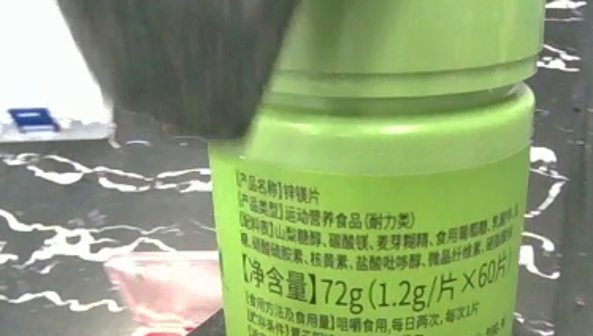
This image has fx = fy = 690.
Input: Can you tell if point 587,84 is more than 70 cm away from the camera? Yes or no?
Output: No
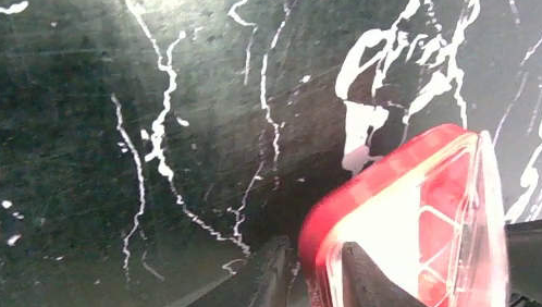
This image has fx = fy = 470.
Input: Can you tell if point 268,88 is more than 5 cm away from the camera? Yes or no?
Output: Yes
